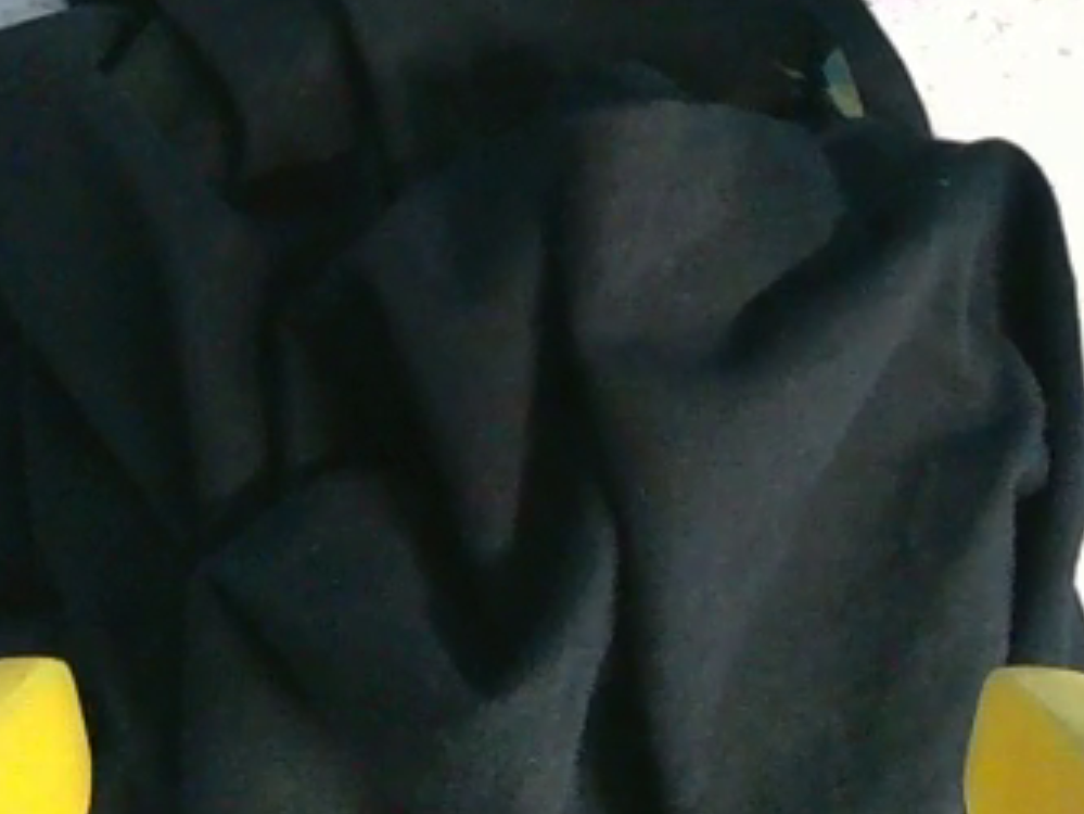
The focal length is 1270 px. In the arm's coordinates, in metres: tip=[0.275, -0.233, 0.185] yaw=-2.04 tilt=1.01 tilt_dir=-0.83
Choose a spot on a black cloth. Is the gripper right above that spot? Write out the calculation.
Black cloth: at (545, 366)
Going straight down, the gripper lands at: (130, 792)
Error right in the image ≈ 0.039 m
Error up in the image ≈ 0.057 m
Image right, in the arm's axes = (cos(yaw), sin(yaw)) = (cos(-2.04), sin(-2.04)) = (-0.452, -0.892)
Image up, in the arm's axes = (-sin(yaw), cos(yaw)) = (0.892, -0.452)
Move = error right × image right + error up × image up = 0.039 × (-0.452, -0.892) + 0.057 × (0.892, -0.452) = (0.033, -0.061) m
Target = tip + move = (0.275, -0.233) + (0.033, -0.061) = (0.308, -0.294) m
Length of the move = √(0.033² + (-0.061)²) = 0.069 m
Lined up (within 0.02 m)? 0.069 ≥ 0.02, so no
